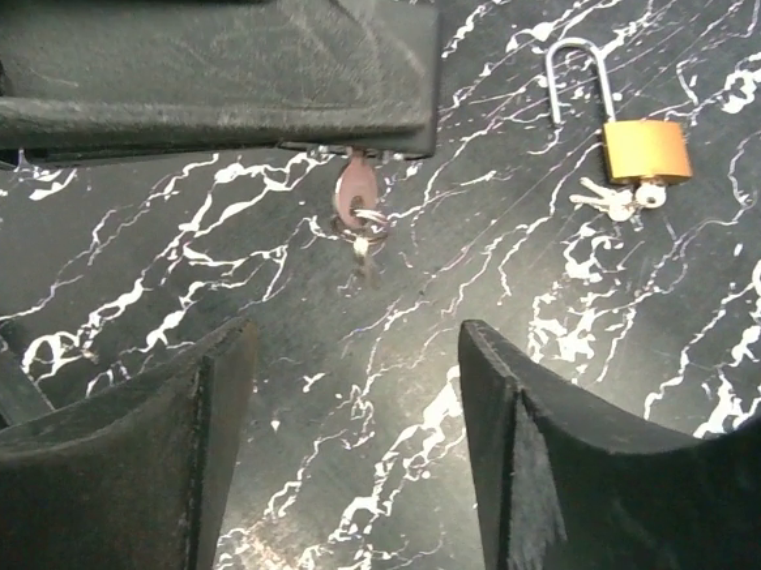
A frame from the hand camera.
right of the claw: the brass padlock?
[A] No [B] Yes
B
If we only count the gripper's forward direction, how far is the brass padlock from the fingertips?
[A] 9.5 inches [B] 34.7 inches [C] 18.1 inches
A
